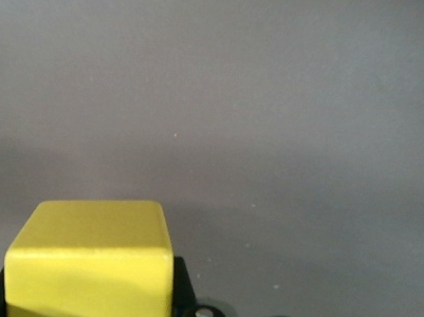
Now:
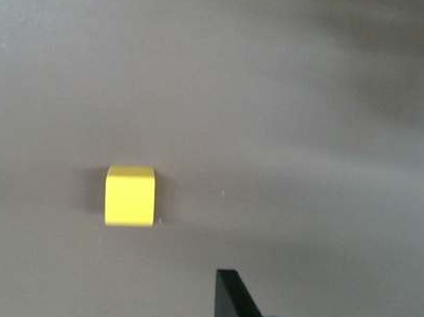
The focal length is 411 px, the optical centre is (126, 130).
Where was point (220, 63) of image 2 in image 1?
[312, 70]
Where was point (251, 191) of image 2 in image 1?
[321, 293]
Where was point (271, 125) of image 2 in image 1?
[379, 190]
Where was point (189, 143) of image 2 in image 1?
[233, 199]
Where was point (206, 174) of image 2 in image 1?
[252, 255]
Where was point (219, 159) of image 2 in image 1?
[278, 233]
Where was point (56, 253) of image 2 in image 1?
out of view
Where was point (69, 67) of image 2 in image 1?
[41, 36]
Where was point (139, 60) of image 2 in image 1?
[168, 43]
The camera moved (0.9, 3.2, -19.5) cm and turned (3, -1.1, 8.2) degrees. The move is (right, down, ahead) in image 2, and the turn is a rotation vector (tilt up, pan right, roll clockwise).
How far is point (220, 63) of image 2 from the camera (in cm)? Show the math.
In image 1: (312, 70)
Lens distortion: small
Without the rotation = (312, 70) rotated by (-3, 1.1, -8.2) degrees = (311, 65)
Disparity in x = 311 − 220 = 91 px
Pixels from centre = 311 − 126 = 185 px
Depth = (focal length × move right − pixels from centre × move ahead) ÷ disparity = (411 × 0.9 − 185 × (-19.5)) ÷ 91 = (369.9 − (-3607.5)) ÷ 91 = 3977.4 ÷ 91 = 43.7 cm
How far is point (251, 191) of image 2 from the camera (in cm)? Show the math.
In image 1: (321, 293)
Lens distortion: small
Without the rotation = (321, 293) rotated by (-3, 1.1, -8.2) degrees = (359, 289)
Disparity in x = 359 − 251 = 108 px
Pixels from centre = 359 − 126 = 233 px
Depth = (focal length × move right − pixels from centre × move ahead) ÷ disparity = (411 × 0.9 − 233 × (-19.5)) ÷ 108 = (369.9 − (-4543.5)) ÷ 108 = 4913.4 ÷ 108 = 45.5 cm
